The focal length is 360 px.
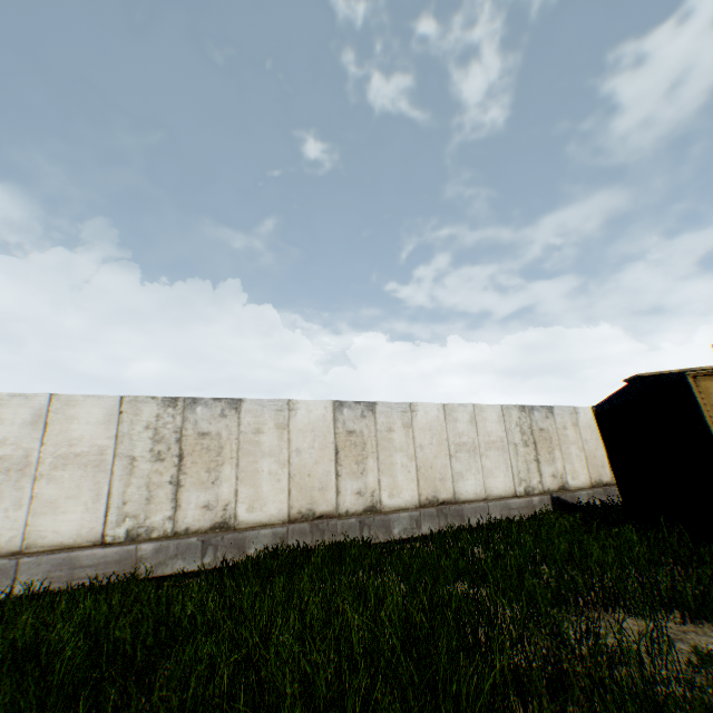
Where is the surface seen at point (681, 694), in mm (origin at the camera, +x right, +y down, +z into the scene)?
(2945, 3066, 3232)

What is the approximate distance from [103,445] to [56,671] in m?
4.62

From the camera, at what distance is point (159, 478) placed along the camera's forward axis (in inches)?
301

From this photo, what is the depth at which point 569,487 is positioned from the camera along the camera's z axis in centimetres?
1242

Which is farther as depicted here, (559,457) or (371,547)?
(559,457)

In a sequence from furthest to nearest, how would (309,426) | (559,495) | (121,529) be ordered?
(559,495), (309,426), (121,529)

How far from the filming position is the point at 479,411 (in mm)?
11711

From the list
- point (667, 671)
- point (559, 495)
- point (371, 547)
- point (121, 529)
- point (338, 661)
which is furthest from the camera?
point (559, 495)

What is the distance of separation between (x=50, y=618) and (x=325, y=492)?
17.9 ft

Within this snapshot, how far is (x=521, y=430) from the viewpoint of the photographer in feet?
40.1

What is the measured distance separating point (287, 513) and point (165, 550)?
2589mm

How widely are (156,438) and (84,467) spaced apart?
1347mm

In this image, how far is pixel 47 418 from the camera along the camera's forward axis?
7168 mm

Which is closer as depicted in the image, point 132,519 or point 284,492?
point 132,519

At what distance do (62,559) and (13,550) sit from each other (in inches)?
31.5

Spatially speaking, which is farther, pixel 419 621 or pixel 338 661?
pixel 419 621

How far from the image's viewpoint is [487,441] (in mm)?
11500

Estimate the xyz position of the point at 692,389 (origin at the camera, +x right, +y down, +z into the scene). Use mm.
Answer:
(6581, 644, 6984)

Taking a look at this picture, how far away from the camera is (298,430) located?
360 inches

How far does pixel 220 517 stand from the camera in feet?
26.0

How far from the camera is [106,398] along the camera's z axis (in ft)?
25.1

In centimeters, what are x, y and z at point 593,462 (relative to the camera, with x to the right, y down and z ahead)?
(879, 395, 1323)

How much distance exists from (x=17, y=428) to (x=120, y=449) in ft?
5.98
